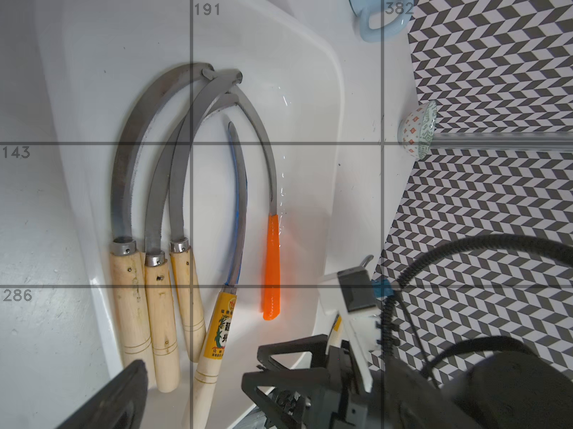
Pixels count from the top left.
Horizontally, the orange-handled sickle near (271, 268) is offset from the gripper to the right.
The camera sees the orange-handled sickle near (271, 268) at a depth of 33.9 centimeters.
